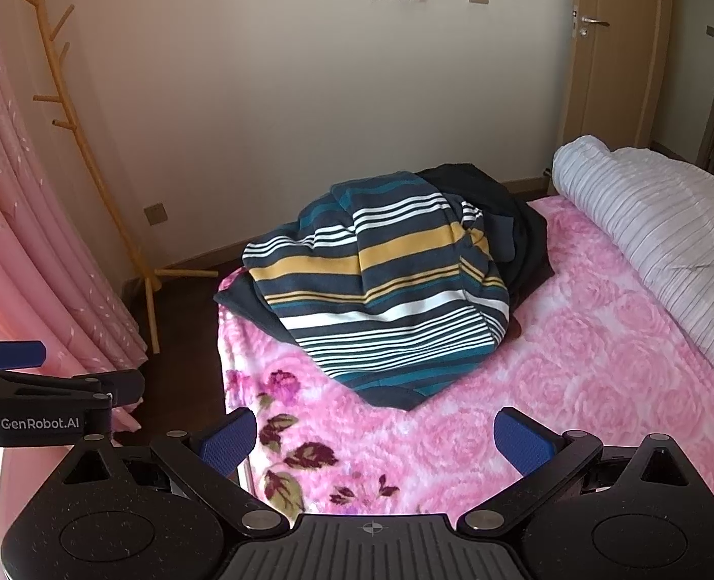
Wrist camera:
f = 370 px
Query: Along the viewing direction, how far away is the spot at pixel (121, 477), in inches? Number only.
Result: 2.4
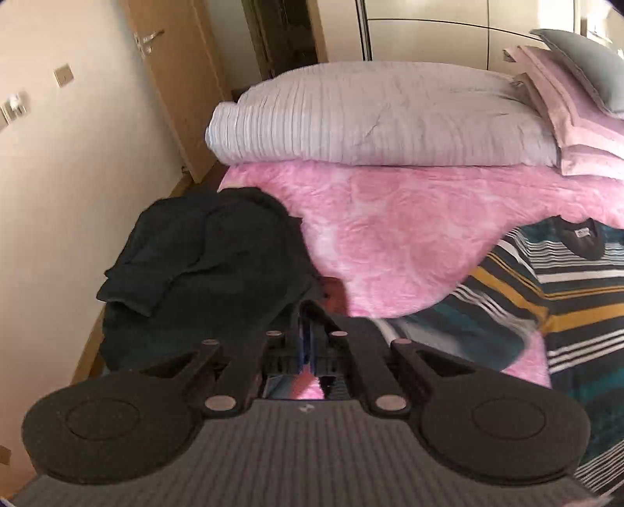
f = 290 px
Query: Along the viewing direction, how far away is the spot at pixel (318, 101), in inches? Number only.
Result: 23.2
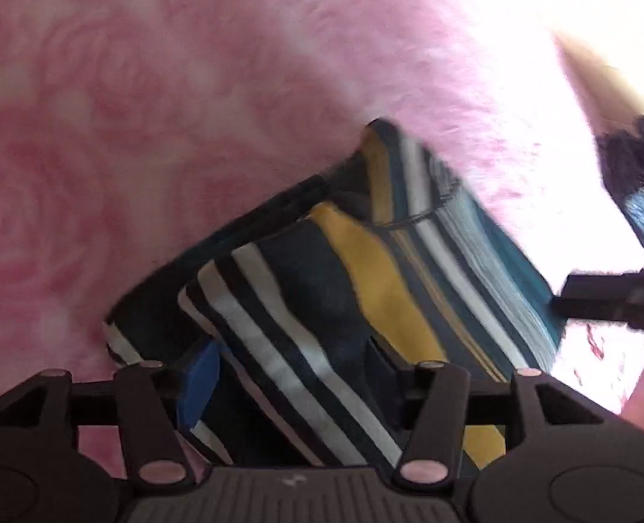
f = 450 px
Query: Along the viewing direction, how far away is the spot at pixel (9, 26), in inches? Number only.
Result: 7.7
